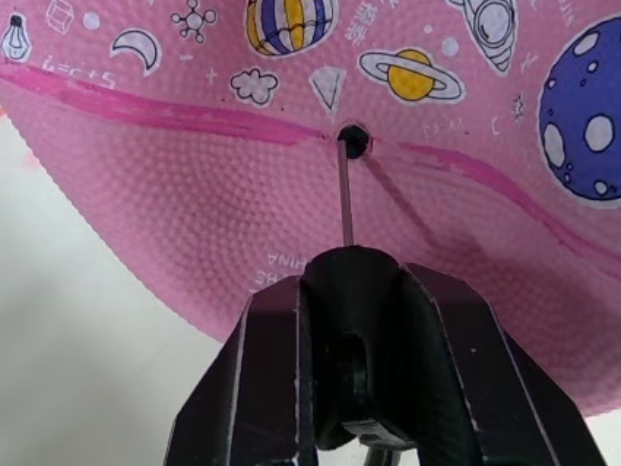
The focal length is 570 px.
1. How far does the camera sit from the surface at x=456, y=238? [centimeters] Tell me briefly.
Estimated at 11.5 centimeters.
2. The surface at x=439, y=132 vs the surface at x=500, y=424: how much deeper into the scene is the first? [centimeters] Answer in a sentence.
It's 5.5 centimeters deeper.
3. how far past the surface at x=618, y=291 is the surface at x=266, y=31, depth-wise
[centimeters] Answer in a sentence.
The surface at x=266, y=31 sits 3.7 centimeters further back.
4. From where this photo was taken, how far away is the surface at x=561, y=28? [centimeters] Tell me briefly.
8.7 centimeters from the camera.
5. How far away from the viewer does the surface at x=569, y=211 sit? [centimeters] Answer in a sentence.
It's 8.8 centimeters away.
